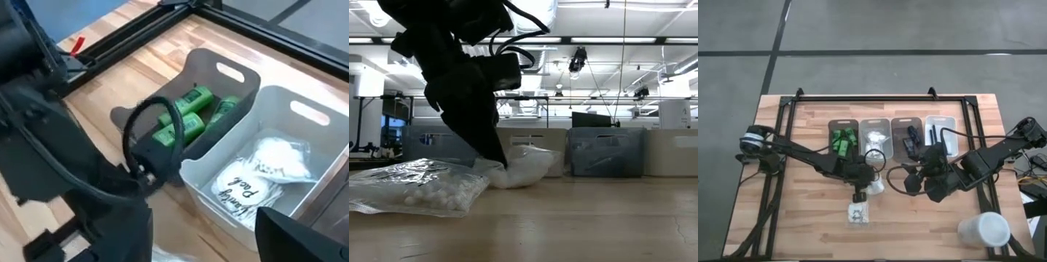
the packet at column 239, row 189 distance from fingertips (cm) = 30.2
